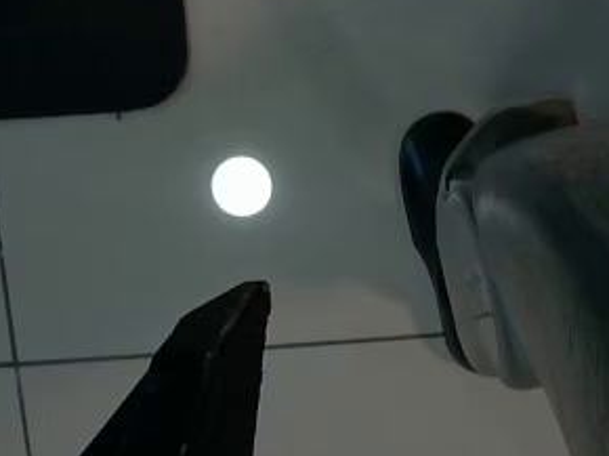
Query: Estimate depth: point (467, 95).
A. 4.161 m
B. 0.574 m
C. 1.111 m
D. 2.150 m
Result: B. 0.574 m
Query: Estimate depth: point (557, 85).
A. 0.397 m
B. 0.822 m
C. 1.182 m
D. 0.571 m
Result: D. 0.571 m
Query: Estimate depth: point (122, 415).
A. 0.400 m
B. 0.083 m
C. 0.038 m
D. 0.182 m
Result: B. 0.083 m
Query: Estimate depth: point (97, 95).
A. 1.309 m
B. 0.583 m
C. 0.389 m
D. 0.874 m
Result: B. 0.583 m
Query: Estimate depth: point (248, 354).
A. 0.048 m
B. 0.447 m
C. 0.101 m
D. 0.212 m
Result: C. 0.101 m
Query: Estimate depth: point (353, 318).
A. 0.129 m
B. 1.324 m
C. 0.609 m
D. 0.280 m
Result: C. 0.609 m
